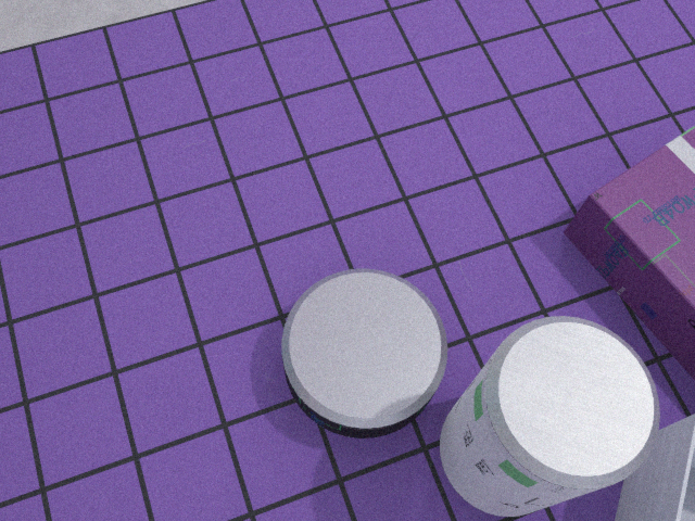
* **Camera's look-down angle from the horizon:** 66 degrees
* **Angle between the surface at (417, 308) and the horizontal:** 0 degrees
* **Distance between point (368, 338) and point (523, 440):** 12 centimeters
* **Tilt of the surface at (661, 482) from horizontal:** 90 degrees
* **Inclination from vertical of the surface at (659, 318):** 0 degrees
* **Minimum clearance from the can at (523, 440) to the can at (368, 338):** 1 centimeter
